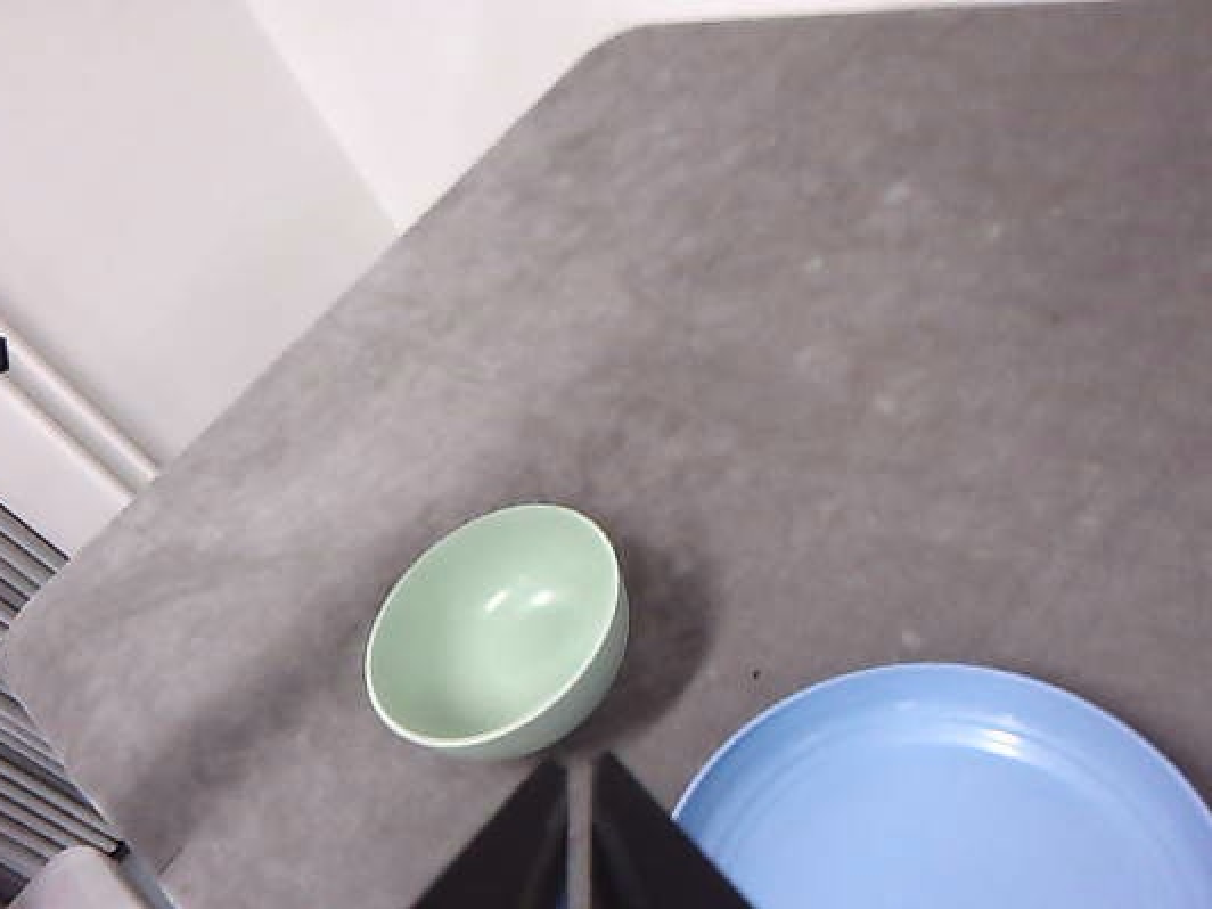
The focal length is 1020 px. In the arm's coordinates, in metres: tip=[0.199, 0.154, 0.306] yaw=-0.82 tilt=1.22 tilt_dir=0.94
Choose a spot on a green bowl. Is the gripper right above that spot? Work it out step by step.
Green bowl: at (497, 643)
Spot straight below the gripper: below the image
Gap right in the image ≈ -0.175 m
Gap up in the image ≈ 0.285 m
Image right, in the arm's axes = (cos(yaw), sin(yaw)) = (cos(-0.82), sin(-0.82)) = (0.682, -0.731)
Image up, in the arm's axes = (-sin(yaw), cos(yaw)) = (0.731, 0.682)
Move = gap right * image right + gap up * image up = -0.175 * (0.682, -0.731) + 0.285 * (0.731, 0.682) = (0.089, 0.322) m
Goal = tip + move = (0.199, 0.154) + (0.089, 0.322) = (0.288, 0.476) m
Distance to move = sqrt(0.089^2 + 0.322^2) = 0.334 m
Lined up (within 0.02 m)? 0.334 >= 0.02, so no
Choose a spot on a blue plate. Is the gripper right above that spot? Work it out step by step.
Blue plate: at (989, 855)
Spot straight below the gripper: below the image
Gap right in the image ≈ 0.031 m
Gap up in the image ≈ 0.123 m
Image right, in the arm's axes = (cos(yaw), sin(yaw)) = (cos(-0.82), sin(-0.82)) = (0.682, -0.731)
Image up, in the arm's axes = (-sin(yaw), cos(yaw)) = (0.731, 0.682)
Move = gap right * image right + gap up * image up = 0.031 * (0.682, -0.731) + 0.123 * (0.731, 0.682) = (0.111, 0.061) m
Goal = tip + move = (0.199, 0.154) + (0.111, 0.061) = (0.310, 0.215) m
Distance to move = sqrt(0.111^2 + 0.061^2) = 0.127 m
Lined up (within 0.02 m)? 0.127 >= 0.02, so no
